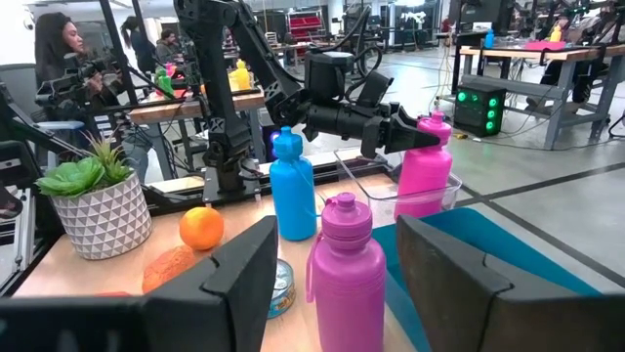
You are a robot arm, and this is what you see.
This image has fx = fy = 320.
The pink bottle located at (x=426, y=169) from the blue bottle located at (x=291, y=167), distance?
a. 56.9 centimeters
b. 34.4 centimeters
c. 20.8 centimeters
c
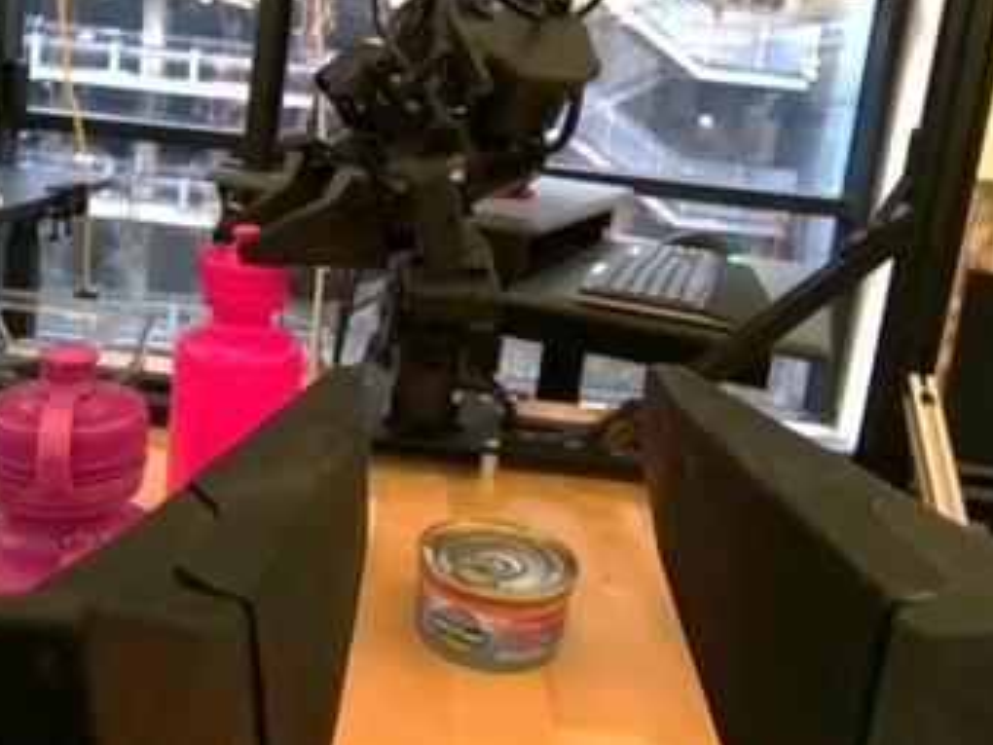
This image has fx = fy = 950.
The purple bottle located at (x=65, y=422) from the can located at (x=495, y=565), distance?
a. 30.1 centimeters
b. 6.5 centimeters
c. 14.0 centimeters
a
